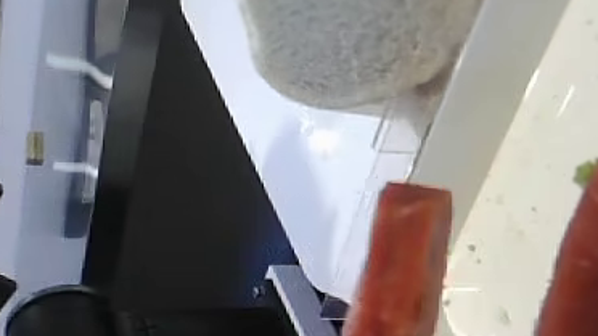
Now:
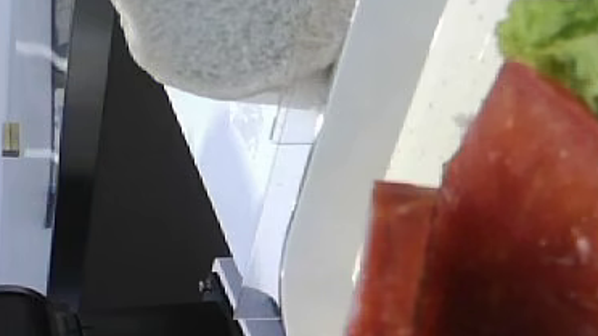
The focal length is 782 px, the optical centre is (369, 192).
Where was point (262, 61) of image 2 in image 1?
[369, 74]
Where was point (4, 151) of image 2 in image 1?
[28, 160]
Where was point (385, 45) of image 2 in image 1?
[499, 62]
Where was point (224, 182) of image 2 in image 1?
[292, 191]
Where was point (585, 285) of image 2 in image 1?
out of view
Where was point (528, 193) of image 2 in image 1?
out of view
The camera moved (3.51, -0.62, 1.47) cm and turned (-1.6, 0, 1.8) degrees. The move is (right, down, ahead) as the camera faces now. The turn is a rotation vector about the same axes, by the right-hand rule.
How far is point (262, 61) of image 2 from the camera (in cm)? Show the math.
In image 1: (369, 74)
Lens distortion: small
Without the rotation = (369, 74) rotated by (1.6, 0, -1.8) degrees = (365, 52)
Disparity in x = 365 - 262 = 103 px
Pixels from centre = 365 - 369 = -4 px
Depth = (focal length * move right - pixels from centre * move ahead) / disparity = (782 * 3.51 - (-4) * 1.47) / 103 = (2744.82 - (-5.88)) / 103 = 2750.7 / 103 = 26.7 cm
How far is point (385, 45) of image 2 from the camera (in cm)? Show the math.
In image 1: (499, 62)
Lens distortion: small
Without the rotation = (499, 62) rotated by (1.6, 0, -1.8) degrees = (495, 35)
Disparity in x = 495 - 385 = 110 px
Pixels from centre = 495 - 369 = 126 px
Depth = (focal length * move right - pixels from centre * move ahead) / disparity = (782 * 3.51 - 126 * 1.47) / 110 = (2744.82 - 185.22) / 110 = 2559.6 / 110 = 23.3 cm
